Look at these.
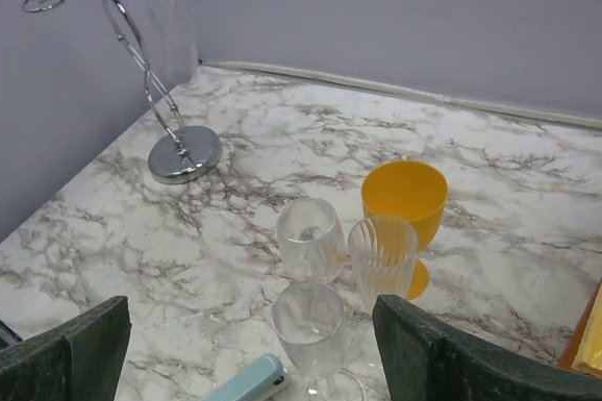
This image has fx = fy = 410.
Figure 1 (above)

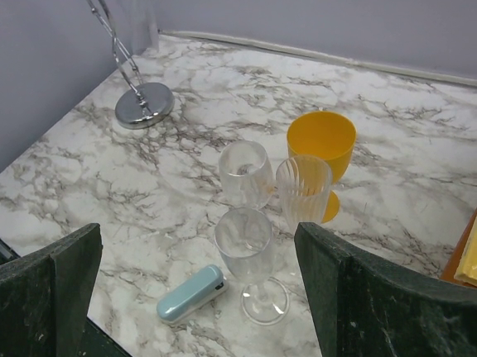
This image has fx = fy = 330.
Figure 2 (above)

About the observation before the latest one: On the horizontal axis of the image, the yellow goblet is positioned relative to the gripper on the right.
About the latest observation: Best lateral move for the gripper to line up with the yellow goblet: right.
